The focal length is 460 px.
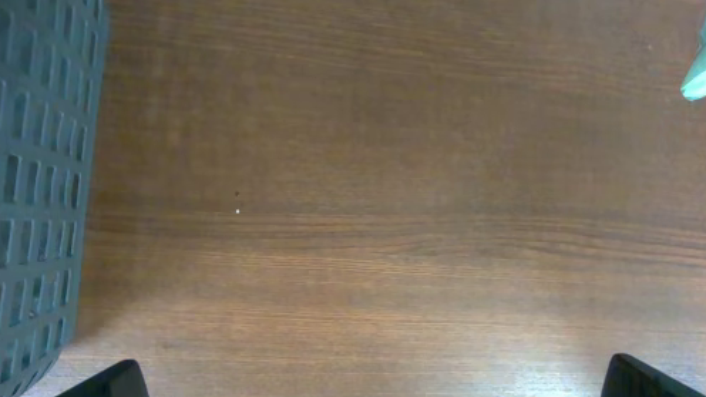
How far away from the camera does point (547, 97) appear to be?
0.454 m

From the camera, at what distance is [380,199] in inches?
17.00

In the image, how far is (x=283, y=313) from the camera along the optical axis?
41.6 centimetres

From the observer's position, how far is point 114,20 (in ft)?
1.406

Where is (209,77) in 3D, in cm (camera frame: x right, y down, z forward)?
(-12.8, -10.9, 43.0)

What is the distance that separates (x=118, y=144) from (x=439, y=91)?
295 millimetres

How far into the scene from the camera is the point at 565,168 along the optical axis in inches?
17.66

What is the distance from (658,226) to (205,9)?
0.489m

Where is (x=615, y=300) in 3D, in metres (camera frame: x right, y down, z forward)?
(0.262, 0.102, 0.440)

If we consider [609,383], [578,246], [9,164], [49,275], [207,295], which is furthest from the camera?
[578,246]

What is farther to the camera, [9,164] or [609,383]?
[9,164]

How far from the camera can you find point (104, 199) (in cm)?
41.4

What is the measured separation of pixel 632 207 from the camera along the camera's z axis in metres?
0.451

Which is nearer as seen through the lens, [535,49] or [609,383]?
[609,383]

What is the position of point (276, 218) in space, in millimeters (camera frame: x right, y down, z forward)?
(-68, 18, 423)

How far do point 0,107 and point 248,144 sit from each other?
193 millimetres

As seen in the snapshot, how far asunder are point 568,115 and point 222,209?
0.346 metres

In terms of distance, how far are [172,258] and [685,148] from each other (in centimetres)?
51.7

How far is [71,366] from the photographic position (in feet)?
1.311

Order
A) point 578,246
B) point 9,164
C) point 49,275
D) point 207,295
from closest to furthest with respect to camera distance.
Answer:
point 9,164 < point 49,275 < point 207,295 < point 578,246

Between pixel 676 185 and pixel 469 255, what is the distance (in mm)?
235

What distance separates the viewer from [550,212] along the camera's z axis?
443 millimetres

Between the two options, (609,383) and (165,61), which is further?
(165,61)
